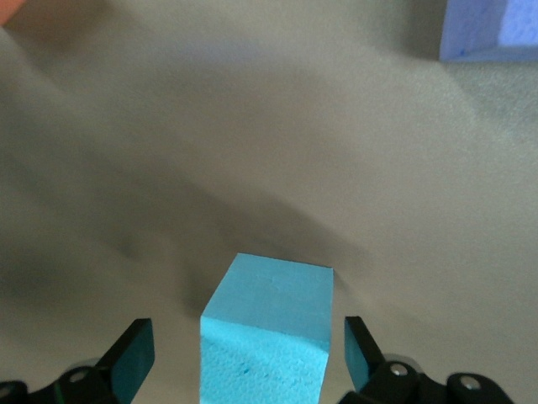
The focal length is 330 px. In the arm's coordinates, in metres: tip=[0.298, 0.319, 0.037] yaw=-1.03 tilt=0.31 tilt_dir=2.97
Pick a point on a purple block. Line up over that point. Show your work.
Purple block: at (491, 29)
Where the gripper would land: (249, 321)
Error right in the picture ≈ 0.081 m
Error up in the picture ≈ 0.127 m
Picture right, in the arm's axes = (cos(yaw), sin(yaw)) = (cos(-1.03), sin(-1.03)) = (0.515, -0.857)
Picture up, in the arm's axes = (-sin(yaw), cos(yaw)) = (0.857, 0.515)
Move = error right × picture right + error up × picture up = 0.081 × (0.515, -0.857) + 0.127 × (0.857, 0.515) = (0.151, -0.004) m
New position = tip + move = (0.298, 0.319) + (0.151, -0.004) = (0.449, 0.315) m
Length of the move = √(0.151² + (-0.004)²) = 0.151 m
Lined up before the move (within 0.02 m)? 0.151 ≥ 0.02, so no
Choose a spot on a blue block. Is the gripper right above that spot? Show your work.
Blue block: at (269, 328)
Where the gripper would land: (249, 321)
Error right in the picture ≈ 0.015 m
Error up in the picture ≈ 0.015 m (measured in the arm's xy plane; from this camera angle, the point appears below the landing spot)
Picture right, in the arm's axes = (cos(yaw), sin(yaw)) = (cos(-1.03), sin(-1.03)) = (0.515, -0.857)
Picture up, in the arm's axes = (-sin(yaw), cos(yaw)) = (0.857, 0.515)
Move = error right × picture right + error up × picture up = 0.015 × (0.515, -0.857) + 0.015 × (0.857, 0.515) = (0.021, -0.005) m
New position = tip + move = (0.298, 0.319) + (0.021, -0.005) = (0.319, 0.314) m
Length of the move = √(0.021² + (-0.005)²) = 0.022 m
Lined up (within 0.02 m)? 0.022 ≥ 0.02, so no
